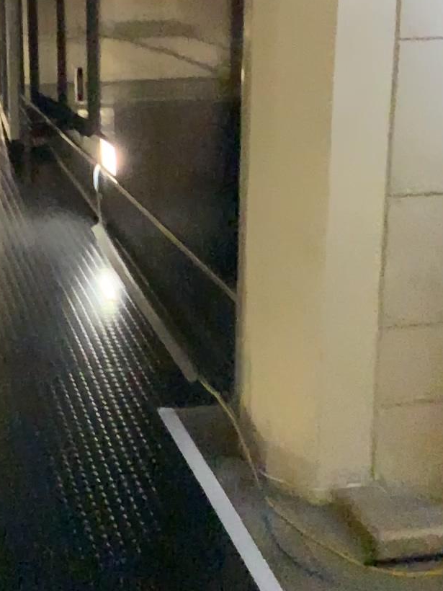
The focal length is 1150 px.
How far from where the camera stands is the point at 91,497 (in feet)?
9.58

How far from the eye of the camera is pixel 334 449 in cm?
324

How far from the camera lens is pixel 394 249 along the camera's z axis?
10.1 feet

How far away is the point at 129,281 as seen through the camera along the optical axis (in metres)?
4.39

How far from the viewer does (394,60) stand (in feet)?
9.61

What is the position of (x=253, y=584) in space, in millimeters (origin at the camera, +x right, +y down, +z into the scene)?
(67, 633, 2601)

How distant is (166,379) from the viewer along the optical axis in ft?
12.0

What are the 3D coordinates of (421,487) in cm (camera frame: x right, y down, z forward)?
(55, 52, 329)

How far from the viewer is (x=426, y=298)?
3.15 m

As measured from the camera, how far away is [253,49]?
297 centimetres

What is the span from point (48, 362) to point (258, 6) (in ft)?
4.55

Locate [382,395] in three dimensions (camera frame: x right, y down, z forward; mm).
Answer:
(436, 268, 3215)

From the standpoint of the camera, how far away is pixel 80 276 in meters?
4.47
